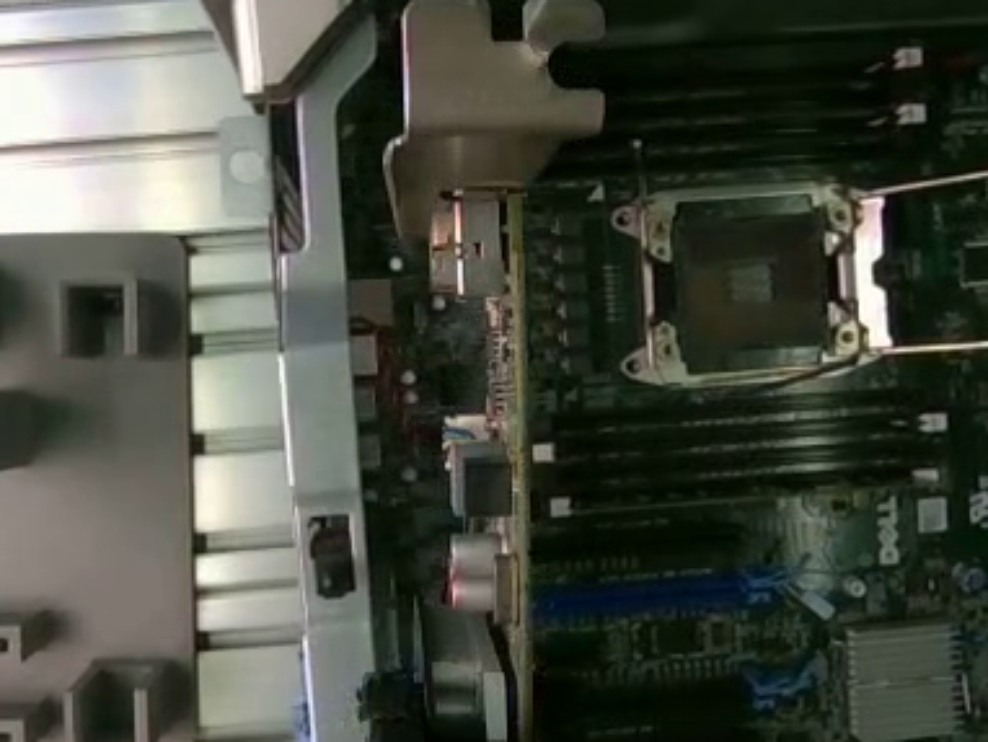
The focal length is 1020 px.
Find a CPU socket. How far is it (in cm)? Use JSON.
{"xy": [748, 267], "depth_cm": 38.7}
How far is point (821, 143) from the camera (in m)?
0.385
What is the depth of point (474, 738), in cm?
13.9
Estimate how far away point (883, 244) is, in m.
0.376
